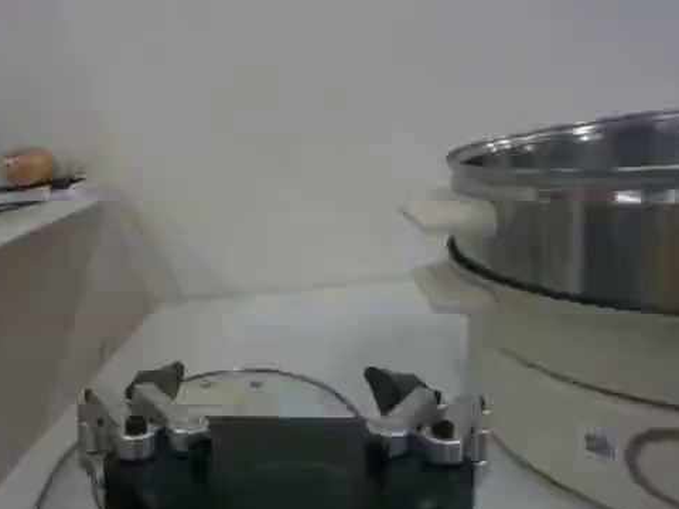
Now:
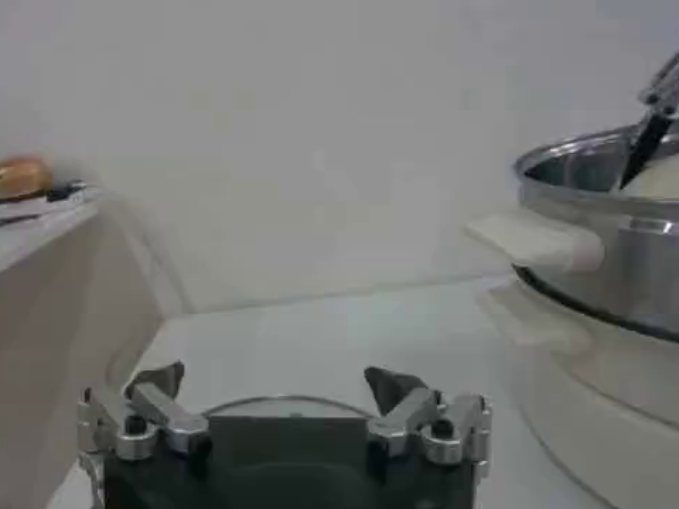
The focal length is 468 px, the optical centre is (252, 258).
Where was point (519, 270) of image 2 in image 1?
[450, 249]
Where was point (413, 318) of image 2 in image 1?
[384, 308]
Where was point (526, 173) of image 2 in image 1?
[462, 163]
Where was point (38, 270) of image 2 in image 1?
[42, 256]
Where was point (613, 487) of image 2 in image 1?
[519, 441]
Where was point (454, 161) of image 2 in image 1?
[429, 161]
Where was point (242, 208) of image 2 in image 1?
[230, 202]
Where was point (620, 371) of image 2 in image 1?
[518, 331]
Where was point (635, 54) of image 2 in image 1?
[599, 62]
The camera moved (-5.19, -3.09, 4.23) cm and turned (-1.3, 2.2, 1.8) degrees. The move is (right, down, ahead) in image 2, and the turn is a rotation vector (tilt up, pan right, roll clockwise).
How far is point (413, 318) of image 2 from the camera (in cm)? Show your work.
Same point in image 1: (384, 308)
Lens distortion: small
Corrected for the turn = (384, 308) rotated by (1.3, -2.2, -1.8) degrees = (366, 293)
Parallax in x = 366 - 413 = -47 px
Pixels from centre = 366 - 252 = 114 px
Depth = (focal length · move right - pixels from centre · move ahead) / parallax = (468 · (-5.19) - 114 · 4.23) / (-47) = (-2428.92 - 482.22) / (-47) = -2911.14 / (-47) = 61.9 cm
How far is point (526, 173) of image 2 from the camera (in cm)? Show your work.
Same point in image 1: (462, 163)
Lens distortion: small
Corrected for the turn = (462, 163) rotated by (1.3, -2.2, -1.8) degrees = (439, 147)
Parallax in x = 439 - 526 = -87 px
Pixels from centre = 439 - 252 = 187 px
Depth = (focal length · move right - pixels from centre · move ahead) / parallax = (468 · (-5.19) - 187 · 4.23) / (-87) = (-2428.92 - 791.01) / (-87) = -3219.93 / (-87) = 37.0 cm
